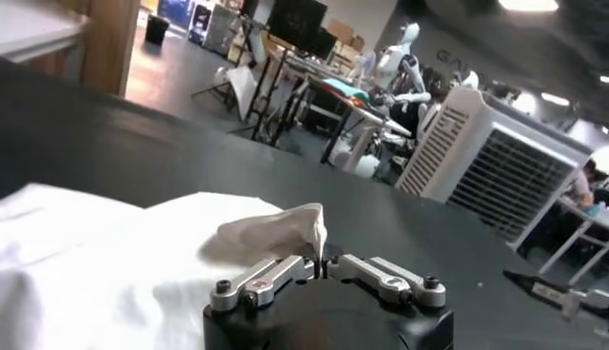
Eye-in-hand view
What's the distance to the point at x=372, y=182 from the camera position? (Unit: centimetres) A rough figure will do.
77 cm

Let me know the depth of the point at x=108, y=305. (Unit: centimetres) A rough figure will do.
23 cm

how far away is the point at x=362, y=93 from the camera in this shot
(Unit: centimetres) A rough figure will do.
199 cm

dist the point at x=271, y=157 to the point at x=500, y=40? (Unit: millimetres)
7670 mm

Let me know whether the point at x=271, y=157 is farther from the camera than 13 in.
yes

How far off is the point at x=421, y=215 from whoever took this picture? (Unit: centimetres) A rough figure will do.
72 cm

